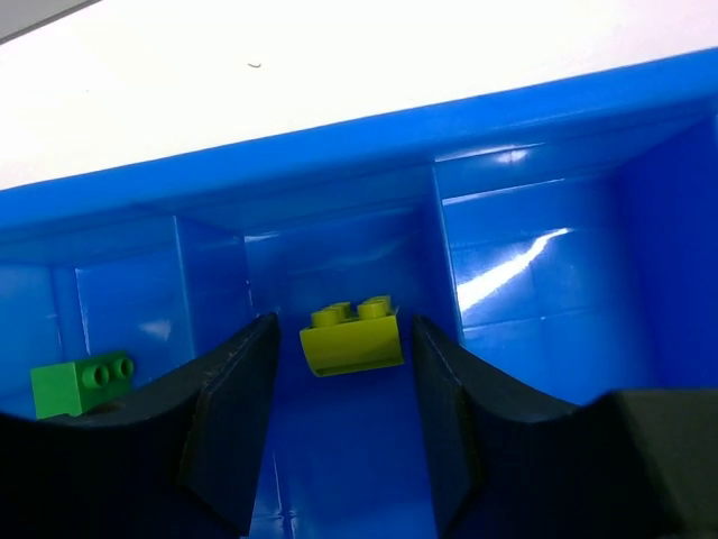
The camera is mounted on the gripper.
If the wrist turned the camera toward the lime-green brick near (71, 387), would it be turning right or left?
Left
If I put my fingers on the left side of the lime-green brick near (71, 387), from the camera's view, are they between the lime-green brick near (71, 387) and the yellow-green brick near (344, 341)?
No
